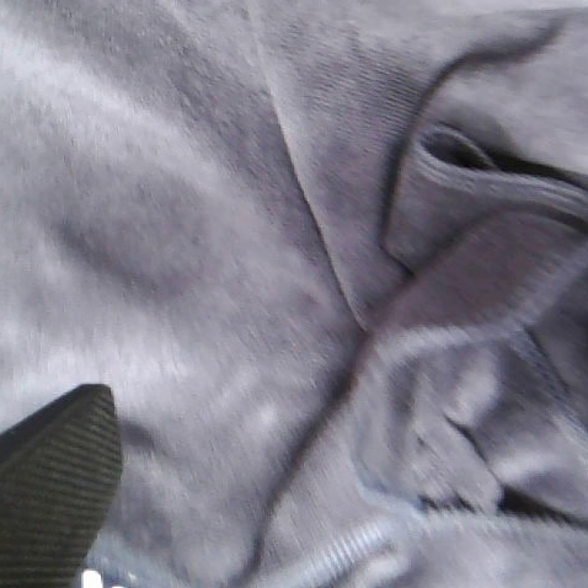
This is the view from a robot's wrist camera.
- How much up-down offset separates the dark navy towel located at (273, 244) from the TCP's approach line in the tool frame in millimetres?
- up by 11mm
- How far do I shift left or right to line up with the dark navy towel located at (273, 244) in millimetres?
- left by 25mm
- Compute the distance along the gripper's forward axis from the finger tips to the dark navy towel located at (273, 244). Use millimetres.
- 80mm
